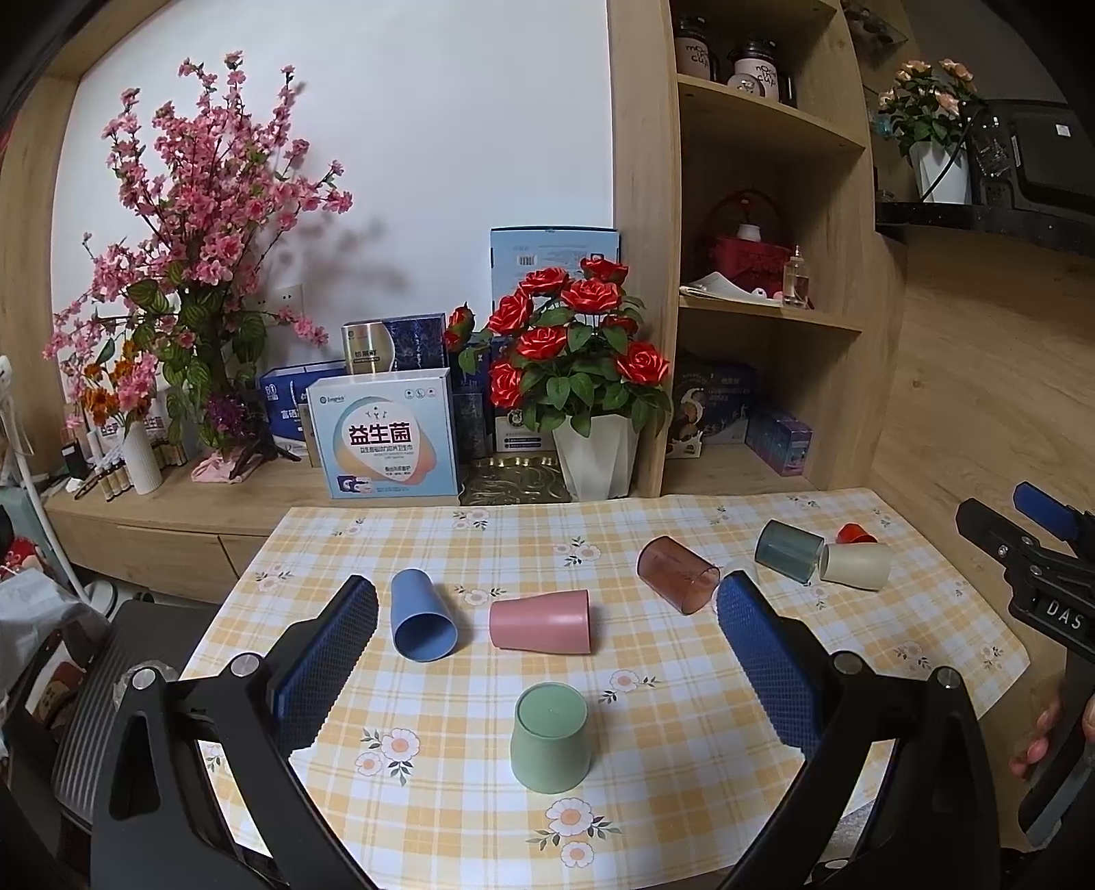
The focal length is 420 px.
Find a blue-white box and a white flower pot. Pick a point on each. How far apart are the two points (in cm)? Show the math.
Blue-white box: at (382, 428), depth ≈ 73.4 cm
White flower pot: at (595, 465), depth ≈ 72.0 cm
Offset in the image plane ≈ 39.0 cm
Depth offset = 73.4 - 72.0 = 1.4 cm
Straight-line distance = sqrt(offset in the image plane^2 + depth offset^2) = sqrt(39.0^2 + 1.4^2) = 39.0 cm
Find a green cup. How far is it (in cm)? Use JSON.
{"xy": [549, 743], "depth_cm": 24.8}
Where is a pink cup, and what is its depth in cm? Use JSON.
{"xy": [549, 622], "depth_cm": 41.0}
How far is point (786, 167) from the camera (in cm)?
71.5
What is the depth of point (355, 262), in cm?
85.8
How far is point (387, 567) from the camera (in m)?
0.565
